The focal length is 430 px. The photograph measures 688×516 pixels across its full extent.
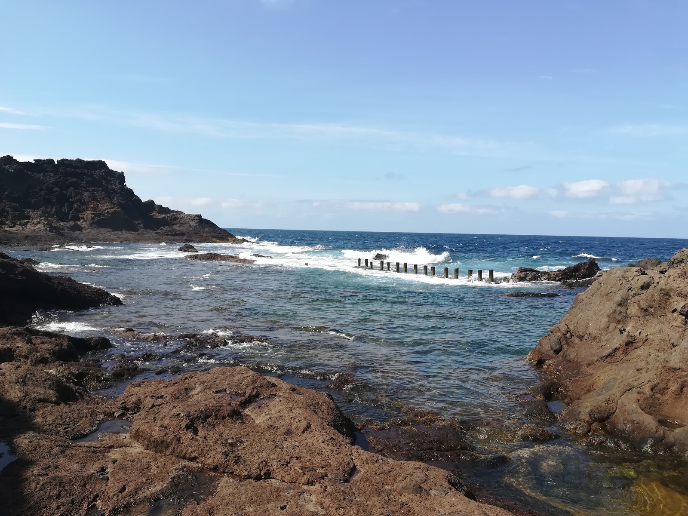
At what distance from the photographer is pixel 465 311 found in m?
19.8

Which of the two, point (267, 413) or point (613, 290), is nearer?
point (267, 413)

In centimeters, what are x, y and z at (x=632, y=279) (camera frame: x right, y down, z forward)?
(727, 55, 1084)

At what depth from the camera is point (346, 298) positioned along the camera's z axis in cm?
2294

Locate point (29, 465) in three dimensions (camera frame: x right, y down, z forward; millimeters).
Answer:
(-3663, 2421, 5012)

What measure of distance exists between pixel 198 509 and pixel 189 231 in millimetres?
78616

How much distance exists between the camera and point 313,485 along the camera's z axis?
489 cm

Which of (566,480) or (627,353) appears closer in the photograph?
(566,480)

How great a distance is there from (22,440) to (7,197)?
3068 inches

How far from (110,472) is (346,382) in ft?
19.2

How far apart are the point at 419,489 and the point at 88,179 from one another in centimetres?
9035

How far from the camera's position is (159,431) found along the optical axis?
5.91 m

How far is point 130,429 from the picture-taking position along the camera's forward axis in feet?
20.4

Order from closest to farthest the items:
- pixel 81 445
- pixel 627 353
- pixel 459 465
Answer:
1. pixel 81 445
2. pixel 459 465
3. pixel 627 353

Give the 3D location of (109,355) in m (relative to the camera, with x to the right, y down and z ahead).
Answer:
(-6.27, 2.61, 11.48)

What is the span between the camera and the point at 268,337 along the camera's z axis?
14.2 meters

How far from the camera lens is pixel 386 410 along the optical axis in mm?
8758

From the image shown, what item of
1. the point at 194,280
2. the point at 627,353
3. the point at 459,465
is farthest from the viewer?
the point at 194,280

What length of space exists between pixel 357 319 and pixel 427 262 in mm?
32455

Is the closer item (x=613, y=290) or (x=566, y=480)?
(x=566, y=480)

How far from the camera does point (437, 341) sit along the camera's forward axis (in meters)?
14.5

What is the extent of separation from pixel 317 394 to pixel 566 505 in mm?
3964

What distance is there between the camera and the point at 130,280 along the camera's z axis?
26.6 m
